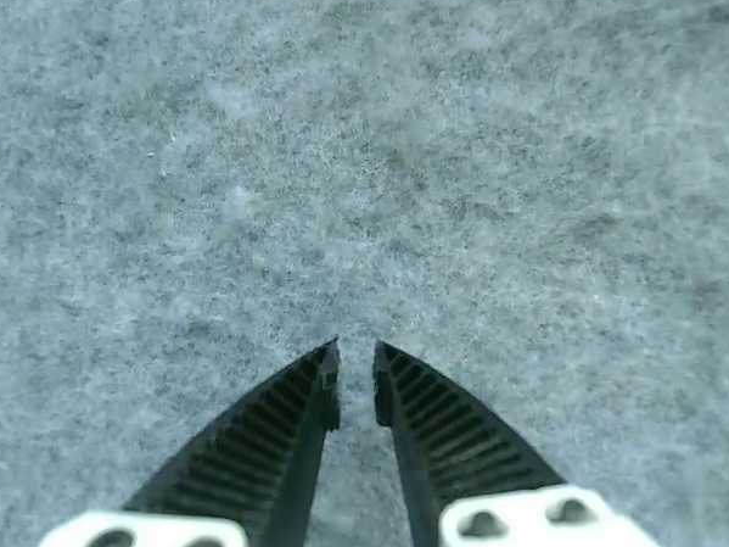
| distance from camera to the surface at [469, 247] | 13 cm |
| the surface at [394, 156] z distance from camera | 14 cm |
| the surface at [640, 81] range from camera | 13 cm |
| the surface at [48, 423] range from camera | 14 cm |
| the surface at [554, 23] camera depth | 13 cm |
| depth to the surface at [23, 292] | 15 cm |
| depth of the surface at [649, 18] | 13 cm |
